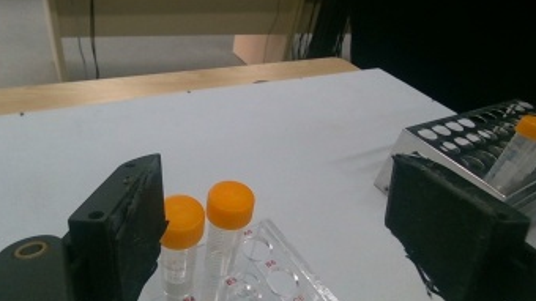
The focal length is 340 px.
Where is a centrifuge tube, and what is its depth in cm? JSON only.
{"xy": [183, 210], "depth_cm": 13.9}
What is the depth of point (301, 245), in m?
0.29
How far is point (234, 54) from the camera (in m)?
2.42
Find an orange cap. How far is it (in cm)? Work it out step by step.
Position in the image: (230, 202)
Edge pixels: (230, 182), (230, 229)
Apparent size = 229 - 182 = 47 px
Real size ~ 2.1 cm
Distance from the camera = focal length * real size / apparent size = 340 * 2.1 / 47 = 15.2 cm
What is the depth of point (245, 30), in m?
1.71
